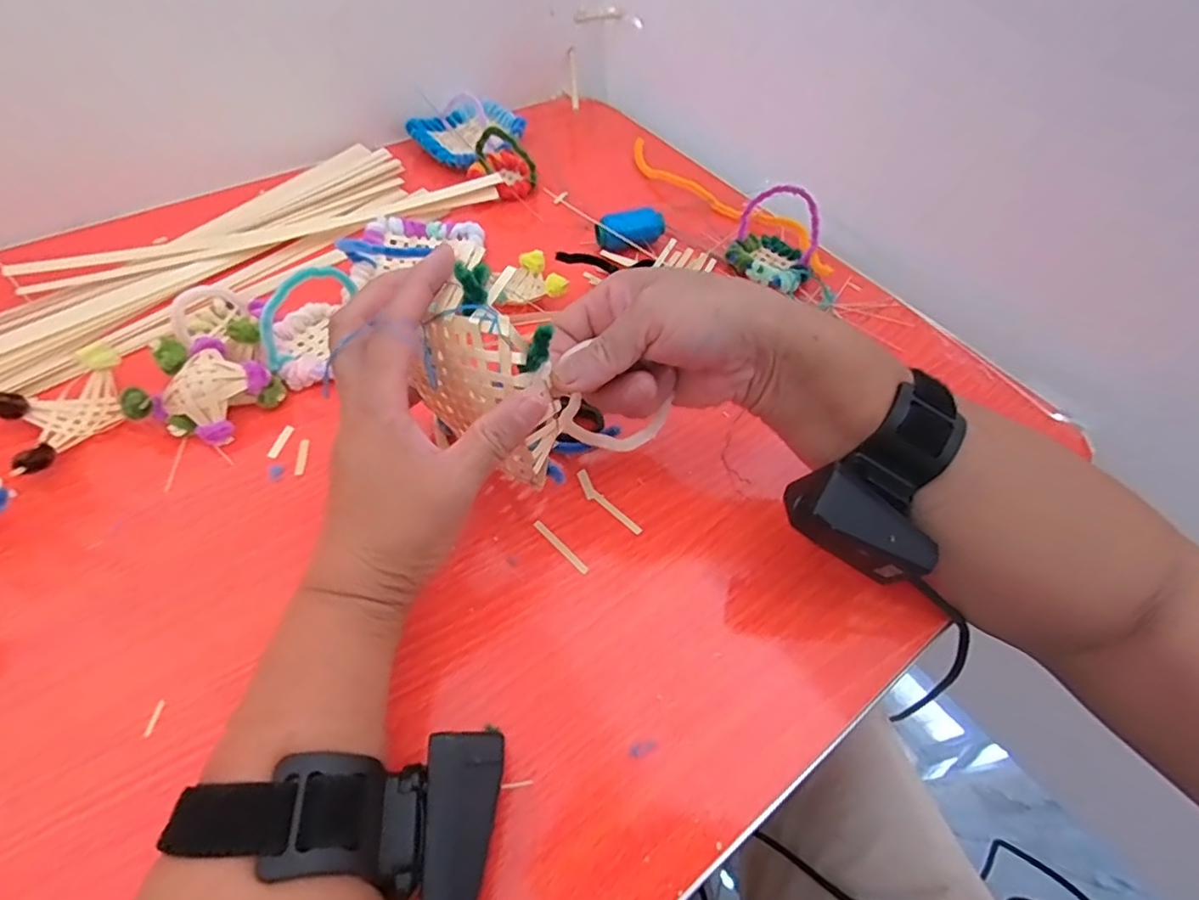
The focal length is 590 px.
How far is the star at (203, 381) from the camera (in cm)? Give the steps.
Edges: (123, 415), (259, 354)
Actual span ~ 8.9 cm
Span in pixels = sqrt((259 - 123)**2 + (415 - 354)**2) = 149 px
Depth = focal length * actual span / span in pixels = 590 * 8.9 / 149 = 35.2 cm
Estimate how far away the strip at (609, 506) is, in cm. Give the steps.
Edges: (577, 472), (638, 535)
Actual span ~ 5.1 cm
Span in pixels = sqrt((638 - 577)**2 + (535 - 472)**2) = 88 px
Depth = focal length * actual span / span in pixels = 590 * 5.1 / 88 = 34.2 cm
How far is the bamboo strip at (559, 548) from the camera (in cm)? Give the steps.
Edges: (534, 521), (587, 573)
Actual span ~ 4.1 cm
Span in pixels = sqrt((587 - 534)**2 + (573 - 521)**2) = 74 px
Depth = focal length * actual span / span in pixels = 590 * 4.1 / 74 = 32.7 cm
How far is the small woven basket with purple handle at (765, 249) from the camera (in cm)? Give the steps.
Edges: (800, 186), (760, 283)
Actual span ~ 8.1 cm
Span in pixels = sqrt((800 - 760)**2 + (283 - 186)**2) = 105 px
Depth = focal length * actual span / span in pixels = 590 * 8.1 / 105 = 45.5 cm
